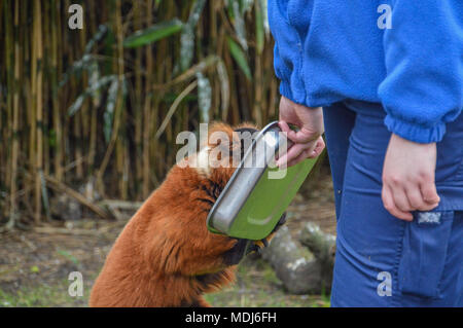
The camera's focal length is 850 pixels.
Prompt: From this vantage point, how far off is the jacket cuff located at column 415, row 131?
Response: Approx. 43.5 inches.

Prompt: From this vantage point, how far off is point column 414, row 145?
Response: Approx. 43.8 inches.

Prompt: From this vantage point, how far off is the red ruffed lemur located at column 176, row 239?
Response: Approx. 61.2 inches.

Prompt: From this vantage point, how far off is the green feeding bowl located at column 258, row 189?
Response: Approx. 52.9 inches.

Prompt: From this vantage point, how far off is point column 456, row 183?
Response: Approx. 45.2 inches.

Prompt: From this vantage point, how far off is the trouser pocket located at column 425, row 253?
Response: Approx. 44.9 inches.

